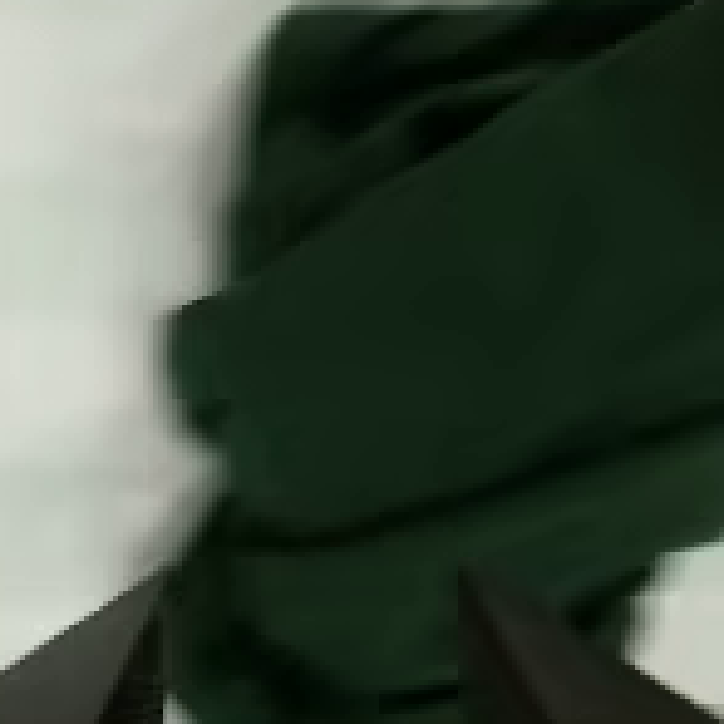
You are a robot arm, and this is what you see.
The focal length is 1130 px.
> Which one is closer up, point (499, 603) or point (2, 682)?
point (2, 682)
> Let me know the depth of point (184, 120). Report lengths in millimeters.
332 millimeters
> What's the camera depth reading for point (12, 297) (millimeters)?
323 millimeters
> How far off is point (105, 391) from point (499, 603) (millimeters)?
189 millimeters
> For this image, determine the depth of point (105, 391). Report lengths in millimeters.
335 millimeters
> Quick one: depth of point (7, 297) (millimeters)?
322 millimeters
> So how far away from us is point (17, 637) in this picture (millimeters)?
335 millimeters
